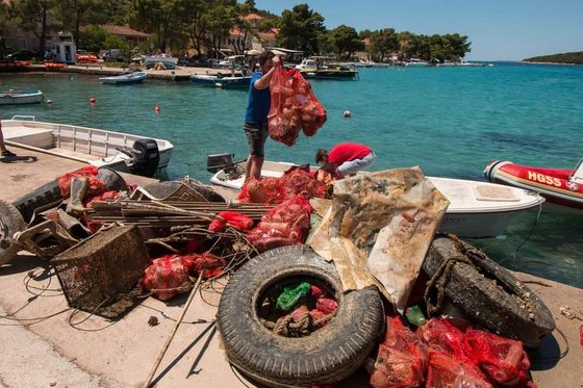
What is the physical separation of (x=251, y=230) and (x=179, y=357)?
5.87ft

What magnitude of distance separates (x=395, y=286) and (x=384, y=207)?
0.70 meters

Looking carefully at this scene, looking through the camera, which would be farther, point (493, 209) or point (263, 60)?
point (493, 209)

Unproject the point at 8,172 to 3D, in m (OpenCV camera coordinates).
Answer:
(-5.49, -0.43, 7.84)

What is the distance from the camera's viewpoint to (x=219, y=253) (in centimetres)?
483

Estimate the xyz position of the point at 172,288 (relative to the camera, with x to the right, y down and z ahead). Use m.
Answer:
(-1.21, 0.95, 4.20)

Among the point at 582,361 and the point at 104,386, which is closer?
the point at 104,386

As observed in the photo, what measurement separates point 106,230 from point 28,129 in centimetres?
1005

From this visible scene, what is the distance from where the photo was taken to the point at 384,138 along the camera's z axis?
81.7 ft

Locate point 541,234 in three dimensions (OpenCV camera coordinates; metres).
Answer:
(5.76, 0.92, 9.85)

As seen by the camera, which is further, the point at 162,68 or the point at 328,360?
the point at 162,68

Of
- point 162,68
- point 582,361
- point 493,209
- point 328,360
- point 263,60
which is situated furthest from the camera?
point 162,68

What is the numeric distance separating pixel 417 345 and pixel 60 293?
347 cm

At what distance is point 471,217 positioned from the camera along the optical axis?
7.13 m

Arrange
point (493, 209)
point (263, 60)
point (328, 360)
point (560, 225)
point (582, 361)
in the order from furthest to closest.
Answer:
point (560, 225) → point (493, 209) → point (263, 60) → point (582, 361) → point (328, 360)

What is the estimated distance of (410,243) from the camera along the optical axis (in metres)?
3.69

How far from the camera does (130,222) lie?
15.2 ft

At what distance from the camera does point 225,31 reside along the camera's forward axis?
225 ft

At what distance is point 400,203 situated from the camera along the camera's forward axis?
3772 millimetres

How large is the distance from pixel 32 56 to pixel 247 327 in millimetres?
70064

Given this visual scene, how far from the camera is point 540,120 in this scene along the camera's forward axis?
34.5m

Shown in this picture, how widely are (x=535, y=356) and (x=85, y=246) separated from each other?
4.25 metres

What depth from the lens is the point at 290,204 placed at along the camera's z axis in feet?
16.0
